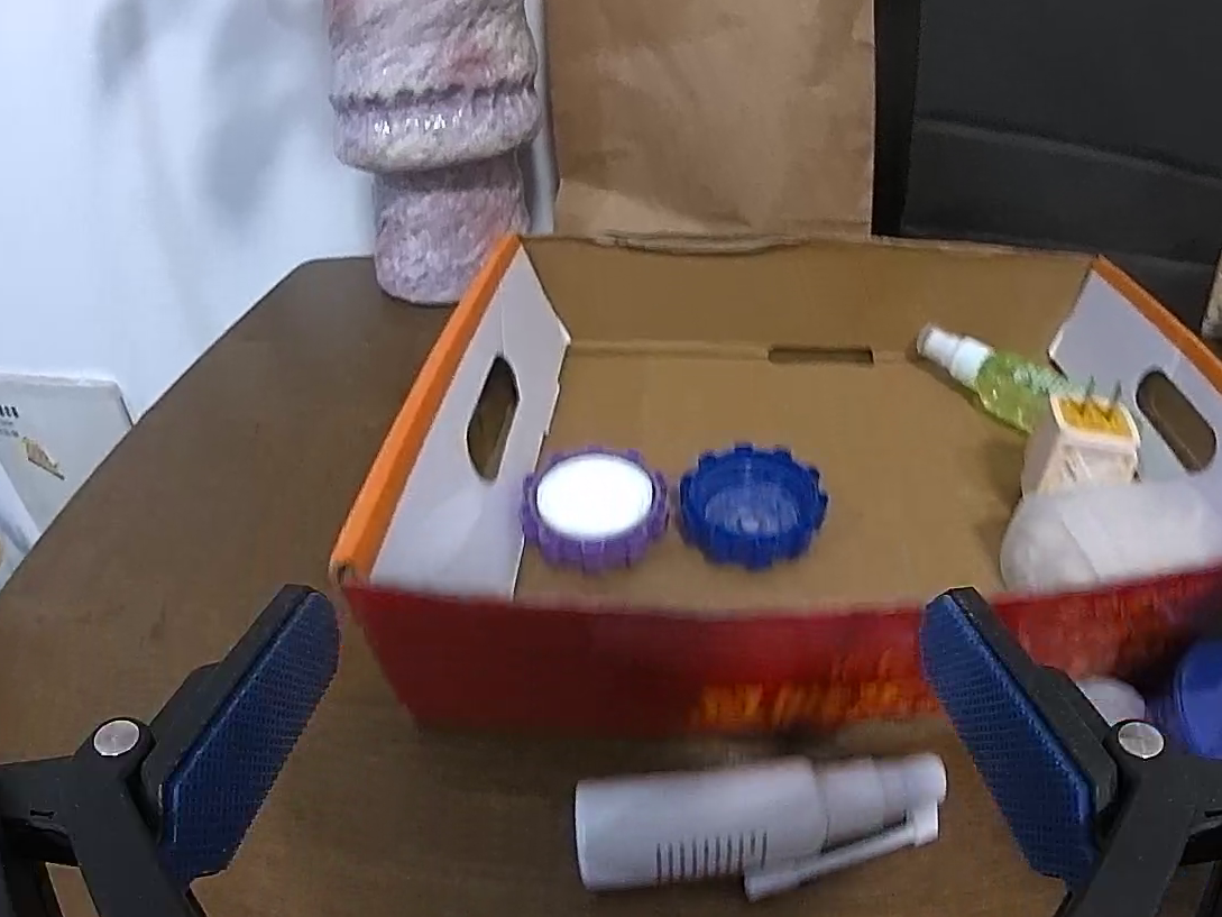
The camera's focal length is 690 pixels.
Prompt: width check, the purple ridged cap @ 595,504 vs 20 millimetres: is it wider
Response: yep

Prompt: Which one is less deep in the scene, the brown wooden table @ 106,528 or the smooth white plastic spray bottle?
Response: When the brown wooden table and the smooth white plastic spray bottle are compared by distance to the camera, the closer is the smooth white plastic spray bottle.

Prompt: Jaw opening for the blue ridged cap @ 753,504 in mm?
Response: The breadth of the blue ridged cap @ 753,504 is about 53 millimetres.

Prompt: How far off is the purple ridged cap @ 595,504 from the blue ridged cap @ 753,504 in mm?
Response: In the real scene, the blue ridged cap @ 753,504 and the purple ridged cap @ 595,504 are separated by 58 millimetres, point to point.

